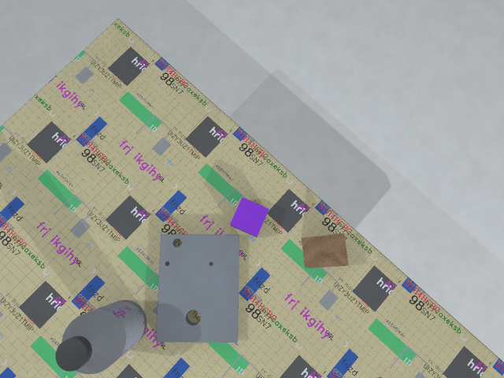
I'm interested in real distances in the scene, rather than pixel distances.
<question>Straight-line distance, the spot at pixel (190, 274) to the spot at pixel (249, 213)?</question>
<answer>116 mm.</answer>
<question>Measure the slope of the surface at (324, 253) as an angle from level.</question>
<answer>43 degrees.</answer>
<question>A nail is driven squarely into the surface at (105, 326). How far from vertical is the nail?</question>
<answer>61 degrees.</answer>
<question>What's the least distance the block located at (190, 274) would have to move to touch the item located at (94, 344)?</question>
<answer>17 mm.</answer>
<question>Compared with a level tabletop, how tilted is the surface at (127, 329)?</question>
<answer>90 degrees.</answer>
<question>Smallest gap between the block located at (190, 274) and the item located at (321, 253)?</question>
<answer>90 mm.</answer>
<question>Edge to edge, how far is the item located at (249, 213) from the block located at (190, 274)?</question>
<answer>8 mm.</answer>
